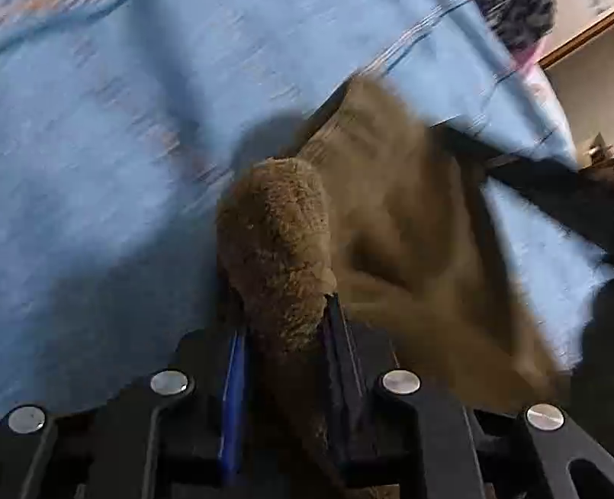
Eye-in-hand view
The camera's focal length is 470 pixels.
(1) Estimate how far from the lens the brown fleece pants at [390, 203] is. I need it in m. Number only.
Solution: 0.193
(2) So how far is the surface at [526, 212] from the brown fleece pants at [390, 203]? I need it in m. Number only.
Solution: 0.431
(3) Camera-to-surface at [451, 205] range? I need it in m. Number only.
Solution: 0.214
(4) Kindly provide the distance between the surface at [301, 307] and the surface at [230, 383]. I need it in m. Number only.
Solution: 0.034
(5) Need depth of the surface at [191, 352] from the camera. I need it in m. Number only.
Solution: 0.092
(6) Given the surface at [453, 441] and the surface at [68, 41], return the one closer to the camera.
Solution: surface at [453, 441]
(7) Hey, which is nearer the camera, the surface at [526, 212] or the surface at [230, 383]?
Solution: surface at [230, 383]
